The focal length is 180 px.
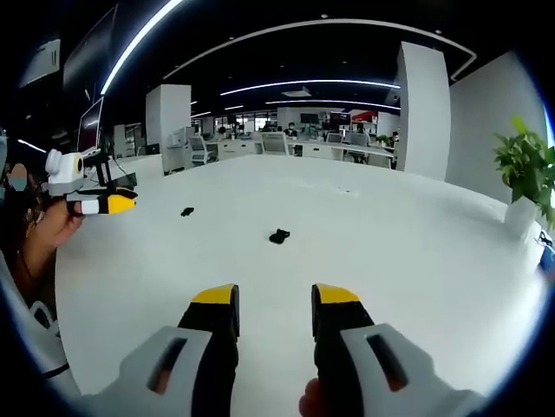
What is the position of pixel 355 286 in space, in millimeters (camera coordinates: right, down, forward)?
(85, 83, 171)

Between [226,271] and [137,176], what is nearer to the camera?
[226,271]

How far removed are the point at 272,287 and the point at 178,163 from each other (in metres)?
4.816

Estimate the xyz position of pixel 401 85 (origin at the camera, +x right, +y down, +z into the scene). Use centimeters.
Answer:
(183.8, -181.1, 178.3)

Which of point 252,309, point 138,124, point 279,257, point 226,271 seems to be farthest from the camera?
point 138,124

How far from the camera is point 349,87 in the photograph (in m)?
4.047

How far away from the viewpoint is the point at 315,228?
0.948 feet

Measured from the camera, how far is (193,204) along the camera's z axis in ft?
1.256

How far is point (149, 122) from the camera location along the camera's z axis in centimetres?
377.6

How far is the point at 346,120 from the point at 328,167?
14.232 ft

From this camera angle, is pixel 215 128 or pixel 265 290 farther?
pixel 215 128

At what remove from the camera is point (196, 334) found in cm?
5.6

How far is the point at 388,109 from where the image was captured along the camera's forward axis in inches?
170.65

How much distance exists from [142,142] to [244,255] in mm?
6140

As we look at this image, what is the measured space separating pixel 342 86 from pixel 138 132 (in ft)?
20.439

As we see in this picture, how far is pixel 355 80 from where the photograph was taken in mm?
3428

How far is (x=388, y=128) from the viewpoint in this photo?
14.865ft

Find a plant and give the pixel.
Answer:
[525, 165]
